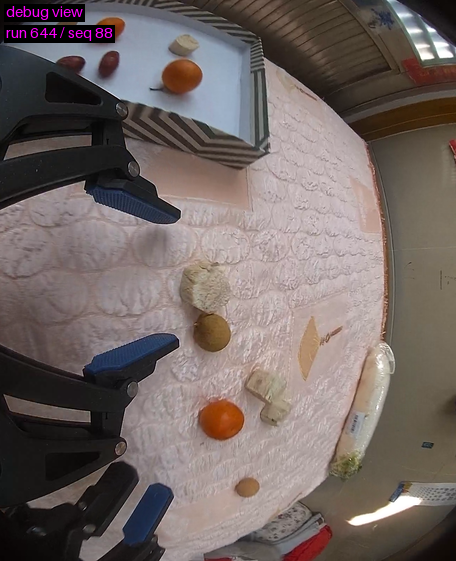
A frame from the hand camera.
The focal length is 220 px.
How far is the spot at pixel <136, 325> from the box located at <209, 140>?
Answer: ~12.8 centimeters
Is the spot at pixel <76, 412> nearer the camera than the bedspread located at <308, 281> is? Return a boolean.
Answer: true
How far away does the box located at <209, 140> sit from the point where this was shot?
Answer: ~12.2 centimeters
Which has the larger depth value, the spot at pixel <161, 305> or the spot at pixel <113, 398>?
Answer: the spot at pixel <161, 305>
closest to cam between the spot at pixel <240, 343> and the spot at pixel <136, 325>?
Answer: the spot at pixel <136, 325>
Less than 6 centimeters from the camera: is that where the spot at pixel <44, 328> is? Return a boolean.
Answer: false
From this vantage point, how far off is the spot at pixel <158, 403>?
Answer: ~12.8 centimeters
